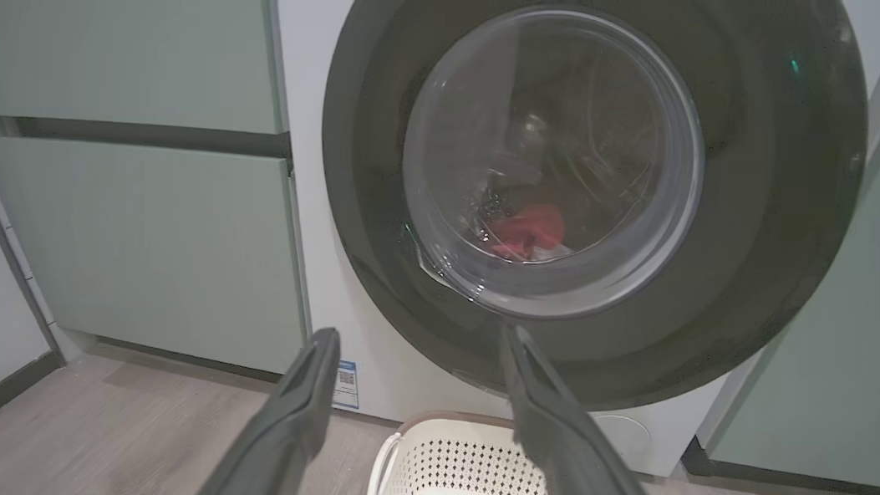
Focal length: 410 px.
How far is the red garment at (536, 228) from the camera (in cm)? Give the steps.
Actual size ≈ 9.9 cm
Edges: (490, 250), (562, 217)
Size in the image = √((562 - 490)² + (250 - 217)²) = 79 px
Distance = focal length × actual size / size in the image = 410 × 9.9 / 79 = 51.4 cm
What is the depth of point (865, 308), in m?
0.46
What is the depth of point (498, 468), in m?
0.62
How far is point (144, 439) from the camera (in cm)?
73.7
